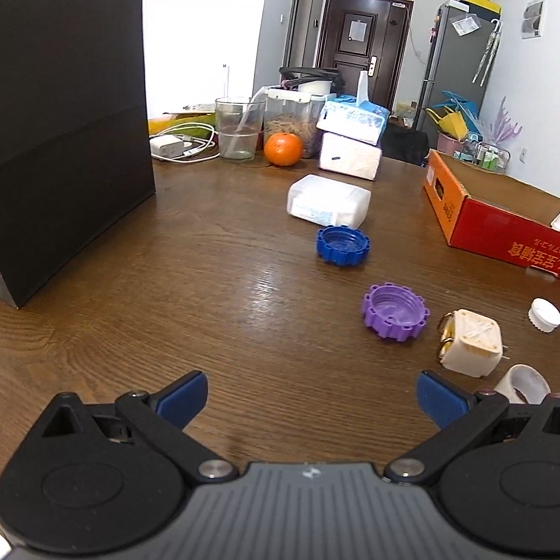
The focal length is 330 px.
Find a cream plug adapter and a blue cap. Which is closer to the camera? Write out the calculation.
Cream plug adapter: at (471, 336), depth ≈ 22.6 cm
Blue cap: at (342, 245), depth ≈ 33.6 cm
Depths: 22.6 < 33.6
Answer: cream plug adapter
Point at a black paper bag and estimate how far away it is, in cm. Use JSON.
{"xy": [51, 145], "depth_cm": 20.8}
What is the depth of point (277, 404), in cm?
20.2
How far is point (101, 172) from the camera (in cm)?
28.8
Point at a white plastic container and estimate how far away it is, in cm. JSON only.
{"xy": [328, 205], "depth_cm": 35.7}
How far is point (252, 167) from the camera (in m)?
0.505
